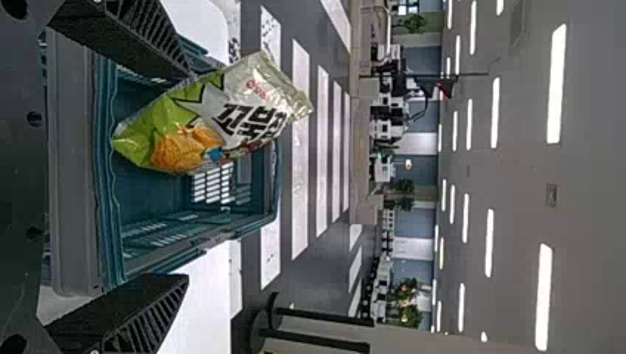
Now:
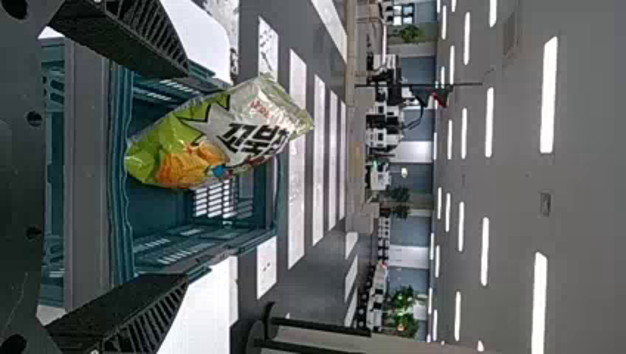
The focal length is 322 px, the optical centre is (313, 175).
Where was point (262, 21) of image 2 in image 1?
[264, 10]
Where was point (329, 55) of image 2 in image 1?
[333, 45]
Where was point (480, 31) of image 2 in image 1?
[487, 20]
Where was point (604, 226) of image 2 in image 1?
[611, 217]
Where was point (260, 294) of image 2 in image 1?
[264, 285]
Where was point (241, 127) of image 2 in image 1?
[236, 108]
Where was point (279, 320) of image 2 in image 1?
[283, 310]
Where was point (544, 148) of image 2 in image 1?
[550, 138]
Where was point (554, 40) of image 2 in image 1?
[562, 28]
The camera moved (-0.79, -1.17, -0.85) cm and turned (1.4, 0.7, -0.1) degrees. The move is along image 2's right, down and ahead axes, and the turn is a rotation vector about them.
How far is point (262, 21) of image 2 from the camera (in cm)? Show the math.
In image 1: (264, 10)
Lens distortion: small
With the camera's turn undone = (264, 10) rotated by (-1.4, -0.7, 0.1) degrees = (261, 19)
Disparity in y = 19 - 21 = -2 px, too small to triangulate
Estimated depth: about 253.6 cm
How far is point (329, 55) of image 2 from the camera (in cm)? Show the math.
In image 1: (333, 45)
Lens distortion: small
With the camera's turn undone = (333, 45) rotated by (-1.4, -0.7, 0.1) degrees = (329, 54)
Disparity in y = 54 - 55 = -1 px, too small to triangulate
Estimated depth: about 484.8 cm
